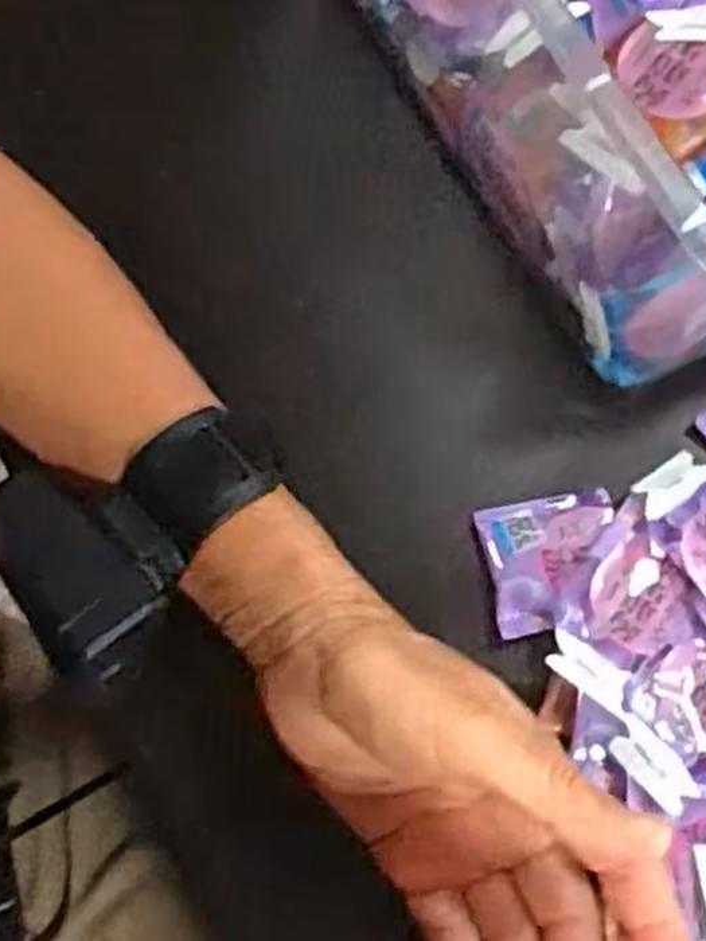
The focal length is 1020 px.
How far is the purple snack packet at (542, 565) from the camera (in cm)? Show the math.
Edge pixels: (479, 543), (614, 512)
Real size ~ 4.9 cm
Size in the image = sqrt((614 - 479)**2 + (543 - 512)**2) = 139 px
Distance = focal length * real size / size in the image = 1020 * 4.9 / 139 = 36.0 cm
